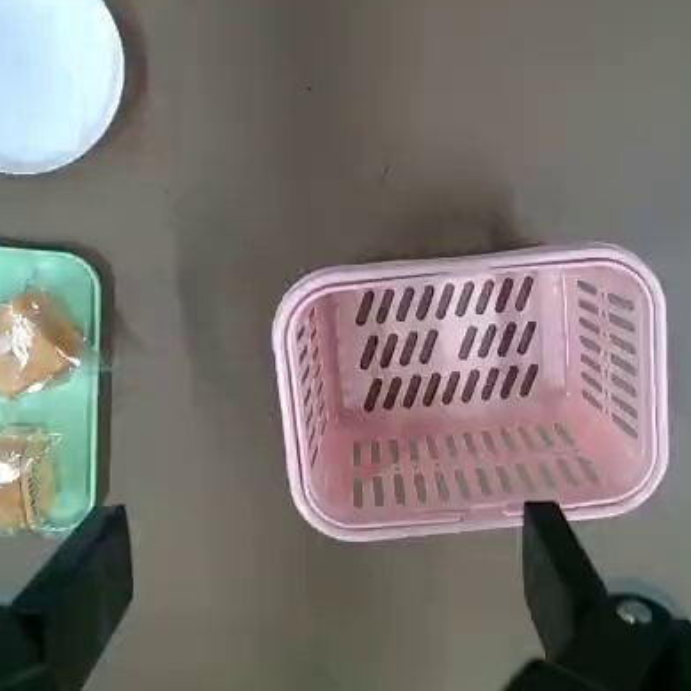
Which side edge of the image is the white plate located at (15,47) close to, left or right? left
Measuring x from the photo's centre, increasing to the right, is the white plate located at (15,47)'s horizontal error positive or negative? negative
